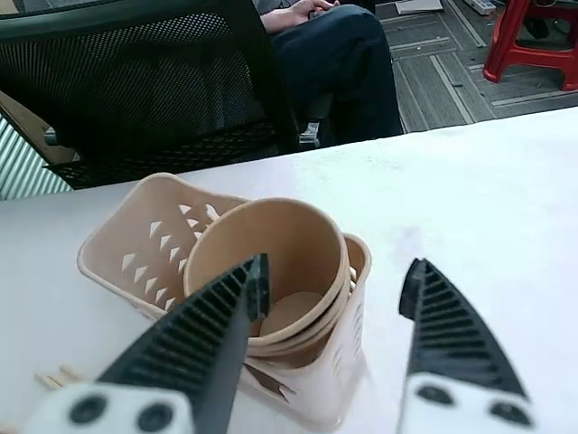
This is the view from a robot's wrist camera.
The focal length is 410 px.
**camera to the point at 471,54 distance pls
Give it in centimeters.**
169.0 centimeters

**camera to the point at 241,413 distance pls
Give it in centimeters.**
30.8 centimeters

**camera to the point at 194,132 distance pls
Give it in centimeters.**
58.6 centimeters

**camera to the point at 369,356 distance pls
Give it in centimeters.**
32.2 centimeters

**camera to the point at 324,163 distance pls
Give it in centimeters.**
45.7 centimeters

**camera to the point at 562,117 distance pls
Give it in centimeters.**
45.0 centimeters

